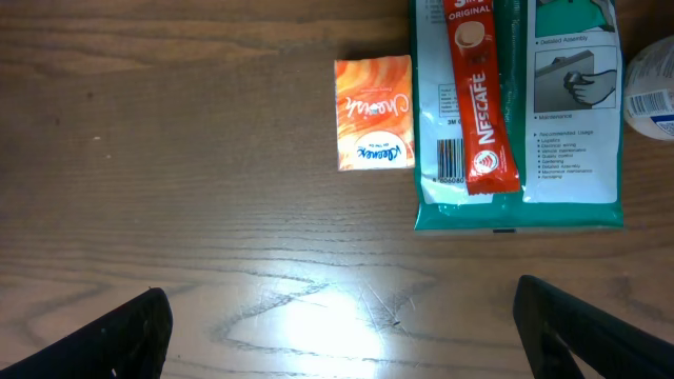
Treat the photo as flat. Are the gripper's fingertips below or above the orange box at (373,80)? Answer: below
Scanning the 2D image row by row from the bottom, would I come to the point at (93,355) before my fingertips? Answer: yes
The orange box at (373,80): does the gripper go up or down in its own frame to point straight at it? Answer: up
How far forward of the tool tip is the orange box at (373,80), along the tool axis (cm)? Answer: 16 centimeters
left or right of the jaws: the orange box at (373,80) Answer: right
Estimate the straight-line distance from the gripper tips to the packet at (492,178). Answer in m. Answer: 0.17 meters
